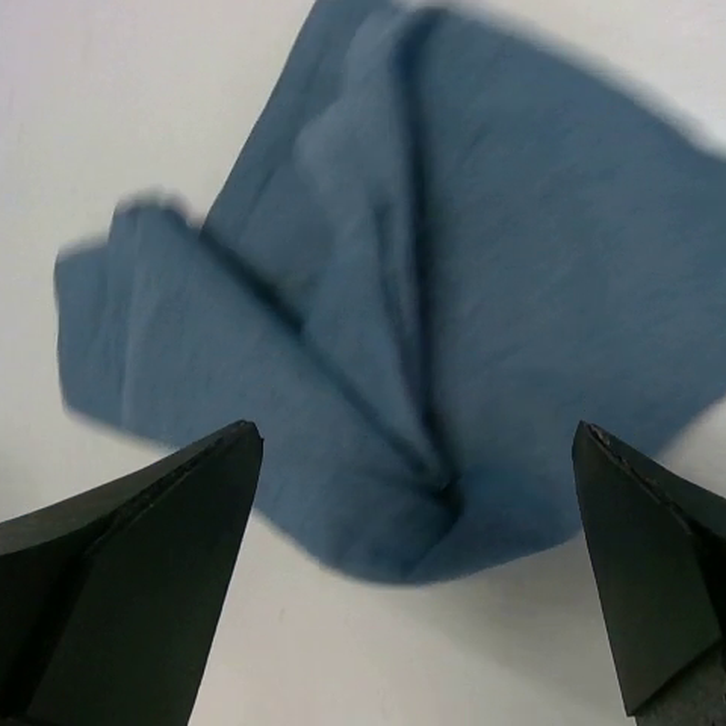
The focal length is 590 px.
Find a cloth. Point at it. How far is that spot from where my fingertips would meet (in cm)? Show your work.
Where the fingertips would meet: pixel (415, 438), depth ≈ 14.9 cm
Cloth: pixel (459, 253), depth ≈ 25.4 cm
Ahead = object depth − fingertip depth = 25.4 − 14.9 = 10.5 cm
Right of the fingertips ≈ 1.4 cm
Down from the fingertips ≈ -6.7 cm
Straight-line distance = √(ahead² + right² + down²) = √(10.5² + 1.4² + (-6.7)²) = 12.5 cm
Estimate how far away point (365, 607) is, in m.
0.280
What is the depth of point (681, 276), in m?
0.225
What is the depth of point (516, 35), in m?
0.240
